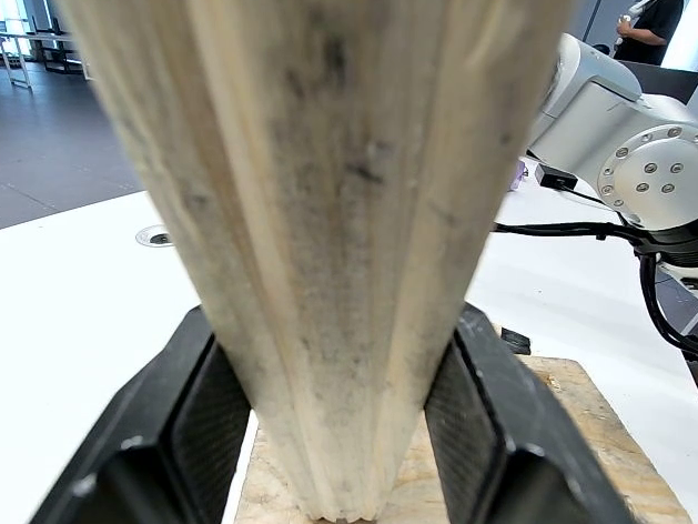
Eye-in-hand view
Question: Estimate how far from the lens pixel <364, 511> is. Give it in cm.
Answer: approx. 11.2 centimetres

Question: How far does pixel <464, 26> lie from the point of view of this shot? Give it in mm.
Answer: approx. 33 millimetres

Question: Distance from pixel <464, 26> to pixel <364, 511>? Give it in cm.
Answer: approx. 13.4 centimetres

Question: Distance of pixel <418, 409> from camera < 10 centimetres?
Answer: yes

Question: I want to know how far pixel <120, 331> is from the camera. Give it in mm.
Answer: approx. 243 millimetres

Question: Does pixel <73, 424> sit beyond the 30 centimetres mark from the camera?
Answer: no

